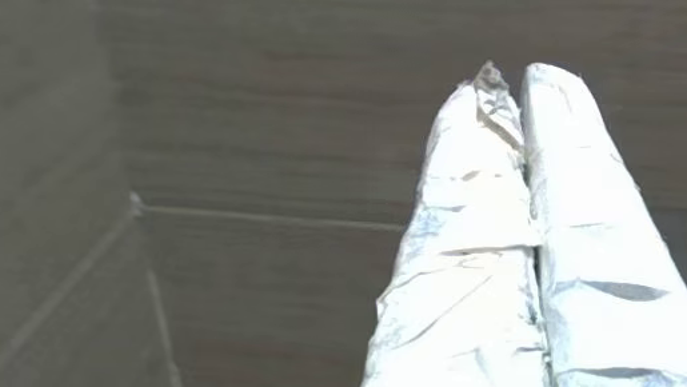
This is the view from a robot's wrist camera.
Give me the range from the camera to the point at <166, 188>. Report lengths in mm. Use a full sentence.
In this image, the depth of the point at <166, 188> is roughly 470 mm.

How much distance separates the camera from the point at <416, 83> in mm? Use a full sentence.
The point at <416, 83> lies at roughly 408 mm from the camera.

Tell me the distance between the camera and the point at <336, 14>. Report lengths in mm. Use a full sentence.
The picture puts the point at <336, 14> at a depth of 399 mm.

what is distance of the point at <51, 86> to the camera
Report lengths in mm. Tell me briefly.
The point at <51, 86> is at a depth of 413 mm.

